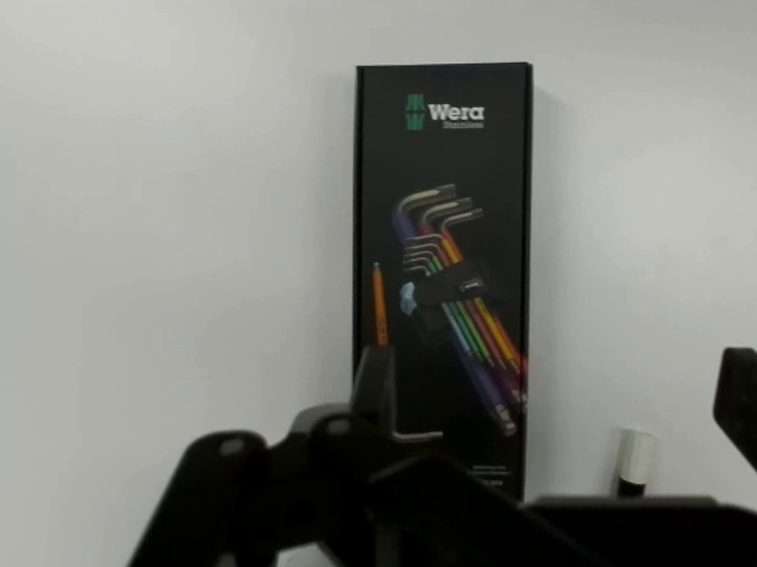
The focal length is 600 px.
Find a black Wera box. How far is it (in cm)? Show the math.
Position in the image: (441, 207)
Edge pixels: (354, 277), (527, 280)
Span in the image = √((527 - 354)² + (280 - 277)²) = 173 px
Actual span ≈ 9.5 cm
Depth = focal length · actual span / span in the image = 600 · 9.5 / 173 = 32.9 cm
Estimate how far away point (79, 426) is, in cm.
38.0
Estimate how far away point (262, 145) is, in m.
0.366
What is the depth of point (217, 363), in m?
0.374
